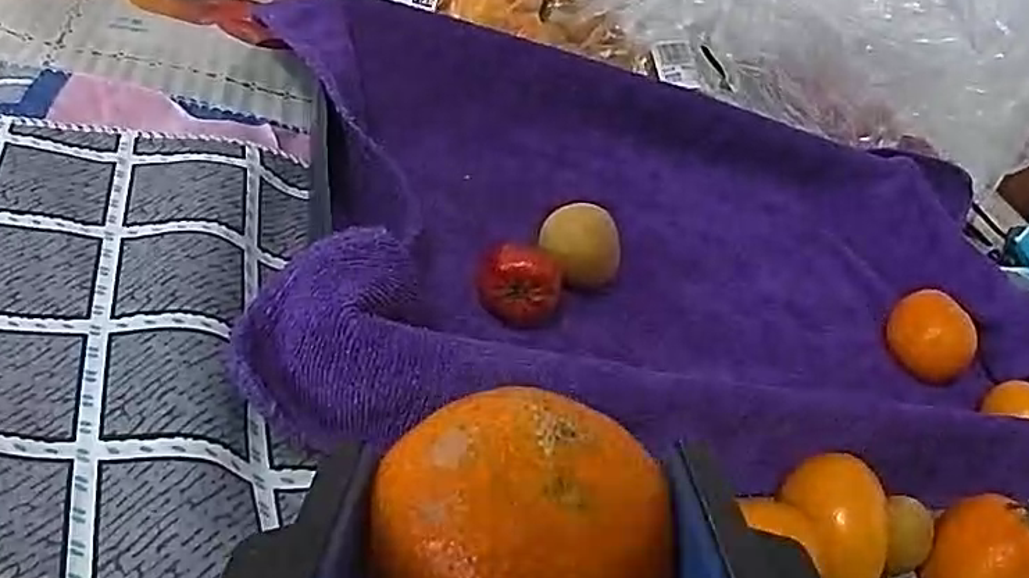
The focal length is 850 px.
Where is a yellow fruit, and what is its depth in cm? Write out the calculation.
Pixel: (575, 235)
Opposite edges: (558, 208), (613, 280)
Size in the image = sqrt((613 - 558)^2 + (280 - 208)^2) = 91 px
Real size ≈ 2.9 cm
Depth = focal length * real size / size in the image = 850 * 2.9 / 91 = 27.1 cm
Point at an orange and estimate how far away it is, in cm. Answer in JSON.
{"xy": [521, 517], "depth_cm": 9.6}
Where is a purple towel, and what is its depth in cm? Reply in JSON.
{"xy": [768, 241], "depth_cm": 36.9}
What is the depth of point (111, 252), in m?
0.210
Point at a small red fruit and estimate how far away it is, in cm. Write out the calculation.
Pixel: (521, 285)
Opposite edges: (476, 278), (561, 292)
Size in the image = sqrt((561 - 476)^2 + (292 - 278)^2) = 86 px
Real size ≈ 2.5 cm
Depth = focal length * real size / size in the image = 850 * 2.5 / 86 = 24.7 cm
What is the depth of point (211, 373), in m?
0.186
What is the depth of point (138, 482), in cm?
15.7
